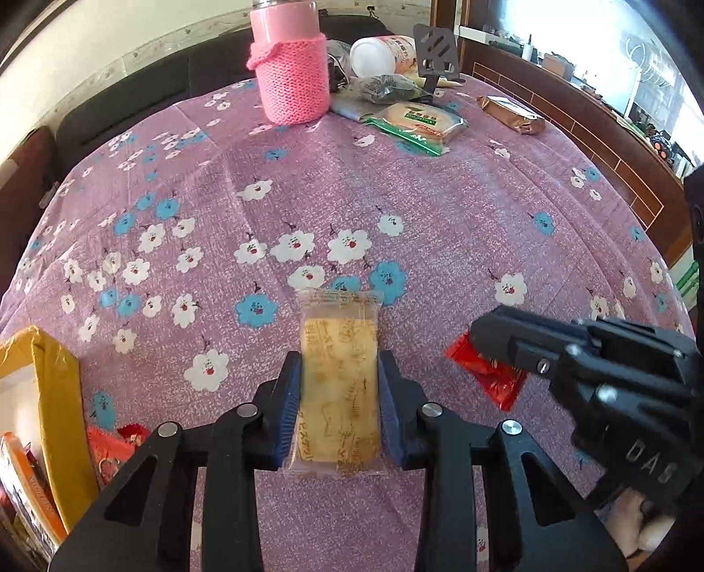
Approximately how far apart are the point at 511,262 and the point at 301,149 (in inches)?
7.73

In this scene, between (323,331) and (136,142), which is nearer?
(323,331)

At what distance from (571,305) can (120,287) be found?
0.321 metres

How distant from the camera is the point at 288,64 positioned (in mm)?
191

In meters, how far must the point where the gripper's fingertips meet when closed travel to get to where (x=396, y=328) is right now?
0.033

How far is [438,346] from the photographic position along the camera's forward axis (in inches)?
5.12

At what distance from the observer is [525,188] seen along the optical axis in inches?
7.61

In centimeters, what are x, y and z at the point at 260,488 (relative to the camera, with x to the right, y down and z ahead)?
(-3.5, 9.1, 9.5)

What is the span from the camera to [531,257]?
157mm

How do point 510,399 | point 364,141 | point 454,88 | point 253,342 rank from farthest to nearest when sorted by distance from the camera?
1. point 454,88
2. point 364,141
3. point 253,342
4. point 510,399

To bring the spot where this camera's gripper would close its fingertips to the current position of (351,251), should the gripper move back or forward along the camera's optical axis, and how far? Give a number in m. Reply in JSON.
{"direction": "forward", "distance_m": 0.027}

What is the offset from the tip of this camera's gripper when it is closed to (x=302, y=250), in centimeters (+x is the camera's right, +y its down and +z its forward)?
(-2.2, -5.8, 3.1)

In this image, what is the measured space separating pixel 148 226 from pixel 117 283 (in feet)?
0.163

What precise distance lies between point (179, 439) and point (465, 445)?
0.264 ft

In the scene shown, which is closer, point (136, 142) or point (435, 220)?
point (435, 220)

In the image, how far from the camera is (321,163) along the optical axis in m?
0.204

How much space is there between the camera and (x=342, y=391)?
4.24 inches

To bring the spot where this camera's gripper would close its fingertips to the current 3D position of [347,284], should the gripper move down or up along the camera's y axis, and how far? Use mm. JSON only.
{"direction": "up", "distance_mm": 37}

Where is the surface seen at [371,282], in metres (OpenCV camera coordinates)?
(0.018, -0.004, 0.149)

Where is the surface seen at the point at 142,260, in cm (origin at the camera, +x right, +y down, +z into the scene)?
(-14.2, -2.1, 15.9)

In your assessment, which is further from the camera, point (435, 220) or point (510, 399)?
point (435, 220)

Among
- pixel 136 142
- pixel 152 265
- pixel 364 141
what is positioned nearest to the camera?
pixel 152 265

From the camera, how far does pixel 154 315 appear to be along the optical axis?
14.0 centimetres

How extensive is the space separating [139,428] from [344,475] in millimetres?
107

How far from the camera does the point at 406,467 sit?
0.063 metres

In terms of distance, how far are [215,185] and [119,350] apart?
5.58 inches

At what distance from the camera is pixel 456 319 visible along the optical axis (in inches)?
5.42
